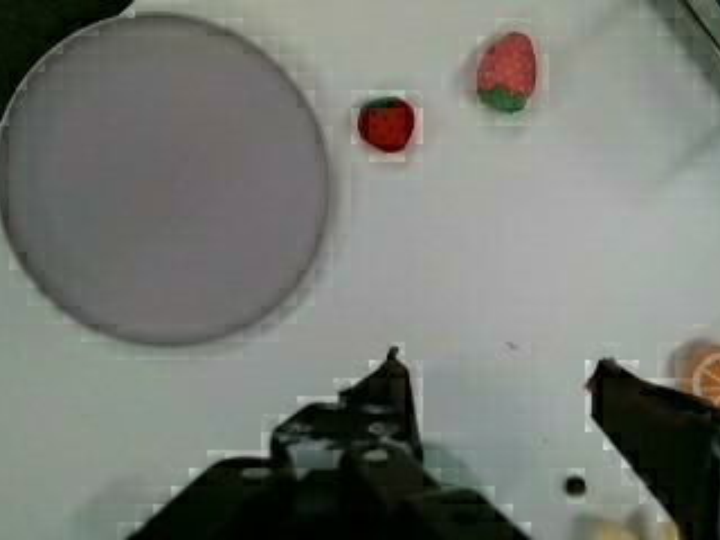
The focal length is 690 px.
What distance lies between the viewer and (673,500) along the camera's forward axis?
5.67 inches

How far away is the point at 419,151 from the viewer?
539 millimetres

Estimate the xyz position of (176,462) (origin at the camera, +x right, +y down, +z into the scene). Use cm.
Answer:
(-14.2, 14.9, 54.2)

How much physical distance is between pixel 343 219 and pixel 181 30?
0.601 feet

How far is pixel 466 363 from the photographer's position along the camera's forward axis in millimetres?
535

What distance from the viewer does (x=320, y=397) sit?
538 mm

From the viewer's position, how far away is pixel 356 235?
21.21 inches

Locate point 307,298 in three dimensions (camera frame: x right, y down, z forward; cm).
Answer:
(-4.1, 2.2, 53.8)

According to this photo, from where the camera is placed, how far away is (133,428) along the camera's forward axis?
0.542 meters

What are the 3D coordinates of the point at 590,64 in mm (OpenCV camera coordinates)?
(177, -158, 531)

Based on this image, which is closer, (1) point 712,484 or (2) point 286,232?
(1) point 712,484

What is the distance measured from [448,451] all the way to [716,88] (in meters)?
0.346

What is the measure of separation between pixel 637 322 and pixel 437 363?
15.6cm

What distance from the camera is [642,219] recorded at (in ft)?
1.745

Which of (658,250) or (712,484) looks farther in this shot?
(658,250)

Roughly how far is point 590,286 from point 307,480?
1.515 ft

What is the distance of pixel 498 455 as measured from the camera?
0.531 m

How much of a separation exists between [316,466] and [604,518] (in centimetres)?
48.2

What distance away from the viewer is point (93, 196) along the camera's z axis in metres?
0.523
